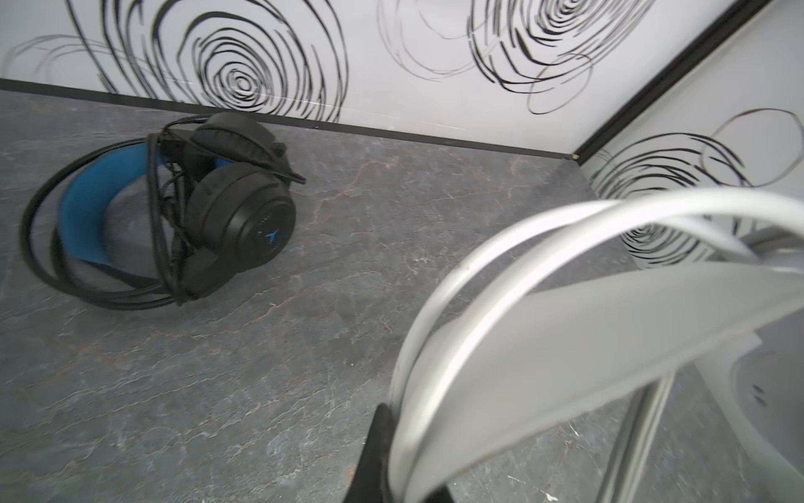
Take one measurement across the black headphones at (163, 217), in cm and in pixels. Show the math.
Real span ≈ 17.7 cm
Endpoints: (134, 140), (194, 299)
Span in pixels = √((194 − 134)² + (299 − 140)²) = 170 px
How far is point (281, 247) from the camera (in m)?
0.314
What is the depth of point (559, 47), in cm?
47.5
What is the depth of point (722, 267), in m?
0.076
